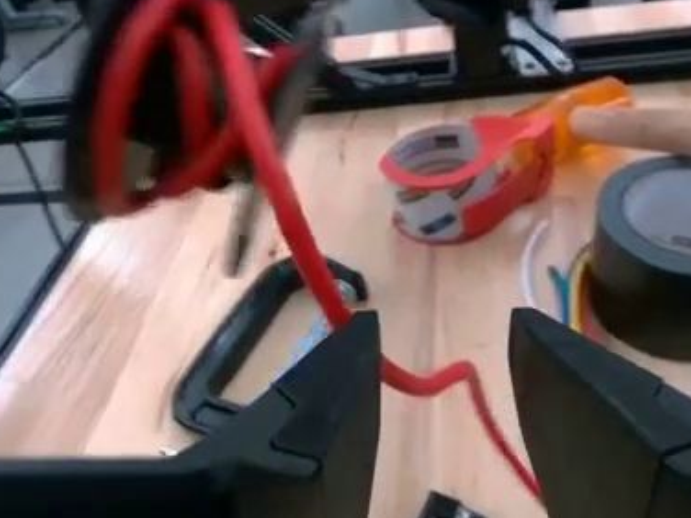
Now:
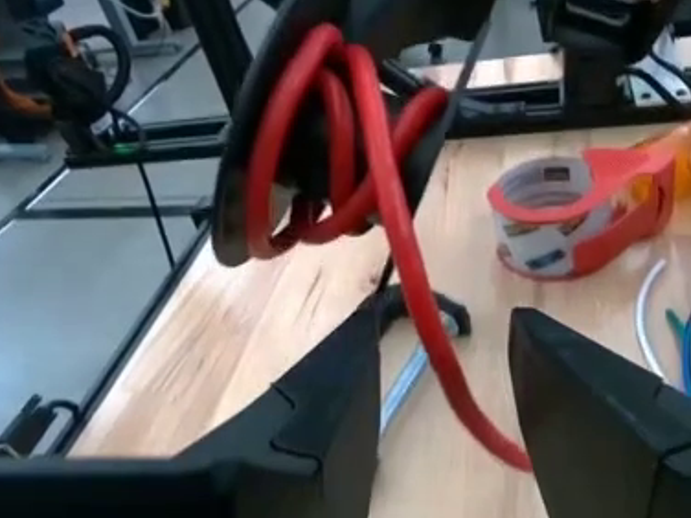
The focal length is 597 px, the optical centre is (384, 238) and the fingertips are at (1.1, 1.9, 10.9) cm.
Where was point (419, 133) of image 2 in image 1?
[280, 85]
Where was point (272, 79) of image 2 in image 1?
[115, 26]
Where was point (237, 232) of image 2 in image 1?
[88, 188]
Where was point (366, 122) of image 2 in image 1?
[226, 73]
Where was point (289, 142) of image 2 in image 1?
[140, 93]
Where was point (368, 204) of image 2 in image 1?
[226, 157]
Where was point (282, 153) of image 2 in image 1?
[132, 104]
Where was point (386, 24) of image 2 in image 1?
out of view
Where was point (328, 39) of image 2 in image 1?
out of view
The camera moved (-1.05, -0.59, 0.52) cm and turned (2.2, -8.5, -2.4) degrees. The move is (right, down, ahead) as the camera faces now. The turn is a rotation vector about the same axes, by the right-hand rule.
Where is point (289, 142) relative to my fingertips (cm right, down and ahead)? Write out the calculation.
Same point in image 1: (140, 93)
Lens distortion: small
With the camera's turn undone = (140, 93) rotated by (-2.2, 8.5, 2.4) degrees = (245, 115)
Parallax in x = 245 - 289 = -44 px
Pixels from centre = 245 - 384 = -139 px
Depth = (focal length * move right - pixels from centre * move ahead) / parallax = (597 * (-1.05) - (-139) * 0.52) / (-44) = (-626.85 - (-72.28)) / (-44) = -554.57 / (-44) = 12.6 cm
Right of the camera = (x - centre x) * depth / focal length = (289 - 384) * 12.6 / 597 = -2.0 cm
Down from the camera = (y - centre y) * depth / focal length = (142 - 238) * 12.6 / 597 = -2.0 cm
From the fingertips = (right, down, depth) - fingertips = (-2.0, -2.0, 12.6) - (1.1, 1.9, 10.9) = (-3.1, -3.9, 1.7) cm
Between the fingers? no
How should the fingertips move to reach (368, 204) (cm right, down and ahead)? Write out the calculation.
Same point in image 1: (226, 157)
Lens distortion: small
With the camera's turn undone = (226, 157) rotated by (-2.2, 8.5, 2.4) degrees = (321, 178)
Parallax in x = 321 - 368 = -47 px
Pixels from centre = 321 - 384 = -63 px
Depth = (focal length * move right - pixels from centre * move ahead) / parallax = (597 * (-1.05) - (-63) * 0.52) / (-47) = (-626.85 - (-32.76)) / (-47) = -594.09 / (-47) = 12.6 cm
Right of the camera = (x - centre x) * depth / focal length = (368 - 384) * 12.6 / 597 = -0.3 cm
Down from the camera = (y - centre y) * depth / focal length = (204 - 238) * 12.6 / 597 = -0.7 cm
From the fingertips = (right, down, depth) - fingertips = (-0.3, -0.7, 12.6) - (1.1, 1.9, 10.9) = (-1.4, -2.6, 1.7) cm
Between the fingers? no
